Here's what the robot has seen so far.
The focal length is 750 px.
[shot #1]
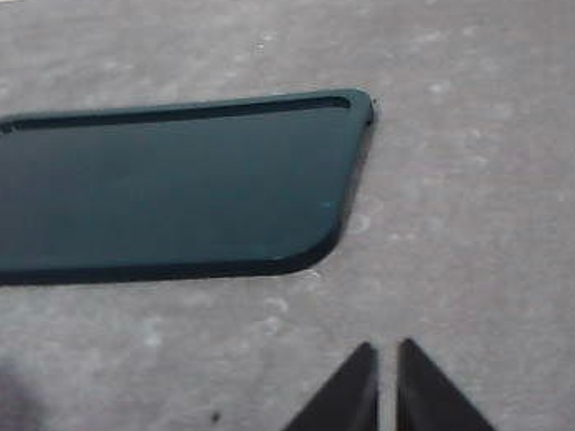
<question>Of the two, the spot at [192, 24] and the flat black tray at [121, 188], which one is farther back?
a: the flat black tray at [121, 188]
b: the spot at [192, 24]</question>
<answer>b: the spot at [192, 24]</answer>
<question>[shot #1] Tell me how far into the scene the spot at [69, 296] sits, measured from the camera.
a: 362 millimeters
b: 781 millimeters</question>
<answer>a: 362 millimeters</answer>
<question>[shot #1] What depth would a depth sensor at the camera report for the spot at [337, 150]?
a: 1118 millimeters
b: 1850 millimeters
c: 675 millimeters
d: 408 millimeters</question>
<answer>d: 408 millimeters</answer>
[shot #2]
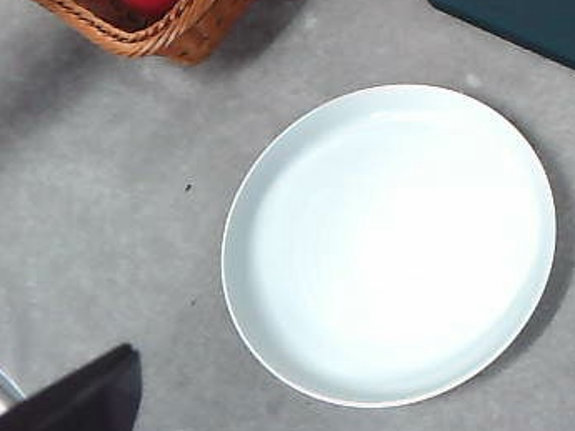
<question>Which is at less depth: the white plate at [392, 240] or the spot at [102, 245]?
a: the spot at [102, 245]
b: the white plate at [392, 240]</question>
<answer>b: the white plate at [392, 240]</answer>
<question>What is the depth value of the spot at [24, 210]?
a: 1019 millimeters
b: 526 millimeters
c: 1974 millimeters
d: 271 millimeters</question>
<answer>b: 526 millimeters</answer>
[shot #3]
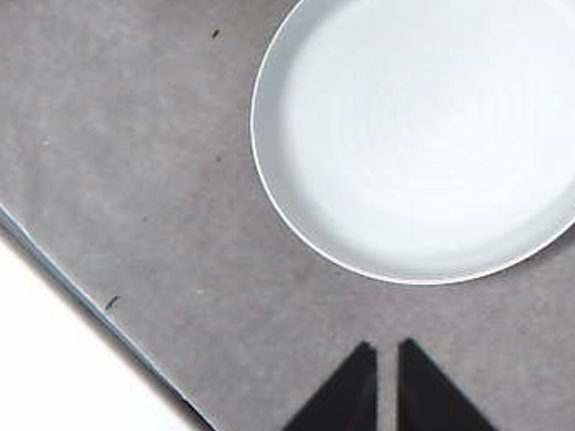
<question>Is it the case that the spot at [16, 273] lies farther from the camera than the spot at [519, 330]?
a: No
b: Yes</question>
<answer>b: Yes</answer>
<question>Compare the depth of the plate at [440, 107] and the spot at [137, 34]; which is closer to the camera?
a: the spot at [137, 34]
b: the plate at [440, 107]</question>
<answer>b: the plate at [440, 107]</answer>
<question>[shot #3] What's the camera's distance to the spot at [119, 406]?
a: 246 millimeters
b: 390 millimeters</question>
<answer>b: 390 millimeters</answer>
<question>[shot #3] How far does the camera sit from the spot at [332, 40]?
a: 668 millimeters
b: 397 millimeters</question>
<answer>b: 397 millimeters</answer>
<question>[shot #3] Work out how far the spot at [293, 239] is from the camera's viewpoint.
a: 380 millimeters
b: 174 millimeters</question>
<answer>a: 380 millimeters</answer>
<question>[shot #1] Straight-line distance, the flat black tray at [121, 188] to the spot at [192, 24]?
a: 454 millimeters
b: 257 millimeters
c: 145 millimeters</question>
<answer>b: 257 millimeters</answer>
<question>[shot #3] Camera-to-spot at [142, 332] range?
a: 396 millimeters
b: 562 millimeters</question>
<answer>a: 396 millimeters</answer>
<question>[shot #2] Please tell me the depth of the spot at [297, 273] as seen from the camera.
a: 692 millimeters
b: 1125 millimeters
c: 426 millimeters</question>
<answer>c: 426 millimeters</answer>
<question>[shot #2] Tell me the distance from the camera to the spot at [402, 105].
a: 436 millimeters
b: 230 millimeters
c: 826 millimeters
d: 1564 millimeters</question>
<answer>a: 436 millimeters</answer>
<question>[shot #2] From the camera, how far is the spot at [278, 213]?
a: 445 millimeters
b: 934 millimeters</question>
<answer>a: 445 millimeters</answer>
